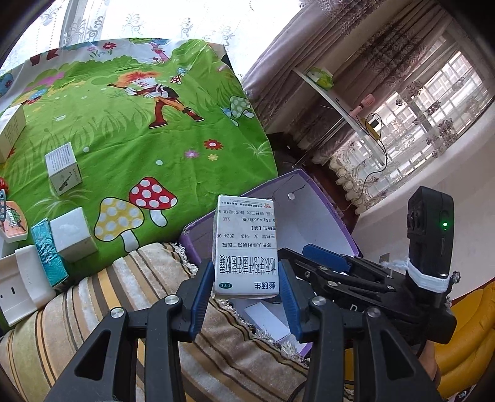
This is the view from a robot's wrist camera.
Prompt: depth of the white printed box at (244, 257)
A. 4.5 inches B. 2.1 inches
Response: A

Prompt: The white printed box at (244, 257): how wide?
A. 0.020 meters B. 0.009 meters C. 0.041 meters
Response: C

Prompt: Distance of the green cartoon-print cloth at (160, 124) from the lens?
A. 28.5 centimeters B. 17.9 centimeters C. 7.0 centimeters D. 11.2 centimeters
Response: A

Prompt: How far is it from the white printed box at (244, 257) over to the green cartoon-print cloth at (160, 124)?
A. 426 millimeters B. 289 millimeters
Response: B

